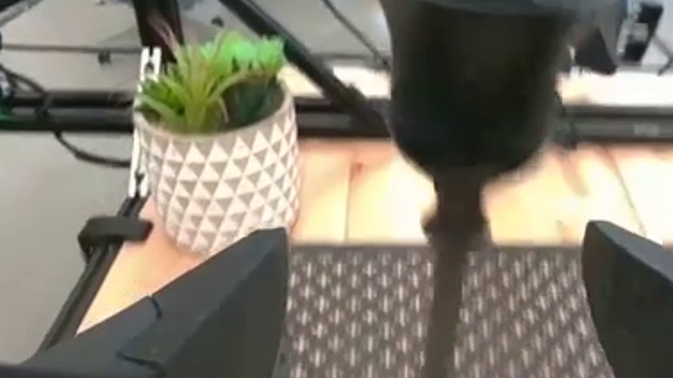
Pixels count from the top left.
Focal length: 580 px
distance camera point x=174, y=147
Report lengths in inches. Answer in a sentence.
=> From the viewpoint of this photo, point x=174, y=147 is 17.8 in away.
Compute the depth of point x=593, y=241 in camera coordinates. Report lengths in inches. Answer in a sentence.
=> Point x=593, y=241 sits 3.9 in from the camera.
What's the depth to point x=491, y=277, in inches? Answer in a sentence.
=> In camera coordinates, point x=491, y=277 has a depth of 12.1 in.
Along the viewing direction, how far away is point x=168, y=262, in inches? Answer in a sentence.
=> In camera coordinates, point x=168, y=262 has a depth of 20.4 in.
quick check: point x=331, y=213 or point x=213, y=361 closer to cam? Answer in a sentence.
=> Of point x=331, y=213 and point x=213, y=361, the one in front from the camera's view is point x=213, y=361.
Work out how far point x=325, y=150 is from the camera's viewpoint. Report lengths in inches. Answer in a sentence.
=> The distance from the camera to point x=325, y=150 is 25.7 in.
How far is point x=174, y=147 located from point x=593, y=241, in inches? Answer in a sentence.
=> Measured point to point, point x=174, y=147 and point x=593, y=241 are 15.5 in apart.
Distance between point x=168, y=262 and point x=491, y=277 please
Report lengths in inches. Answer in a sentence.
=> The vector from point x=168, y=262 to point x=491, y=277 has a length of 12.2 in.
